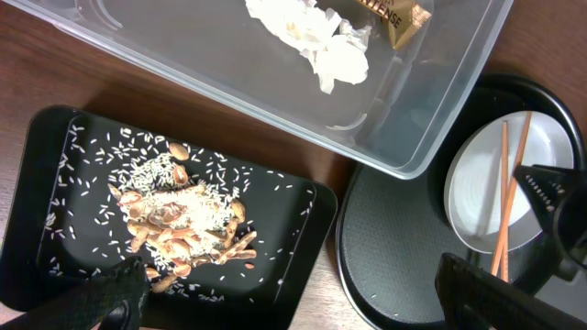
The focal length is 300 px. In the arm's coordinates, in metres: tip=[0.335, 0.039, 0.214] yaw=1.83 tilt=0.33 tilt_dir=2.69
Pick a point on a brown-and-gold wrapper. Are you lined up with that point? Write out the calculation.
Brown-and-gold wrapper: pixel (406, 16)
Going straight down, the gripper lands at: (246, 153)
Error right in the picture ≈ 0.150 m
Error up in the picture ≈ 0.134 m
Picture right, in the arm's axes = (cos(yaw), sin(yaw)) = (cos(1.83), sin(1.83)) = (-0.256, 0.967)
Picture up, in the arm's axes = (-sin(yaw), cos(yaw)) = (-0.967, -0.256)
Move = error right * picture right + error up * picture up = 0.150 * (-0.256, 0.967) + 0.134 * (-0.967, -0.256) = (-0.168, 0.111) m
Goal = tip + move = (0.335, 0.039) + (-0.168, 0.111) = (0.167, 0.150) m
Distance to move = sqrt((-0.168)^2 + 0.111^2) = 0.201 m
Lined up (within 0.02 m)? 0.201 >= 0.02, so no
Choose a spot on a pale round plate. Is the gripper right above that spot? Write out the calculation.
Pale round plate: pixel (473, 178)
Going straight down, the gripper lands at: (246, 153)
Error right in the picture ≈ 0.284 m
Error up in the picture ≈ -0.038 m
Picture right, in the arm's axes = (cos(yaw), sin(yaw)) = (cos(1.83), sin(1.83)) = (-0.256, 0.967)
Picture up, in the arm's axes = (-sin(yaw), cos(yaw)) = (-0.967, -0.256)
Move = error right * picture right + error up * picture up = 0.284 * (-0.256, 0.967) + (-0.038) * (-0.967, -0.256) = (-0.036, 0.284) m
Goal = tip + move = (0.335, 0.039) + (-0.036, 0.284) = (0.299, 0.323) m
Distance to move = sqrt((-0.036)^2 + 0.284^2) = 0.286 m
Lined up (within 0.02 m)? 0.286 >= 0.02, so no
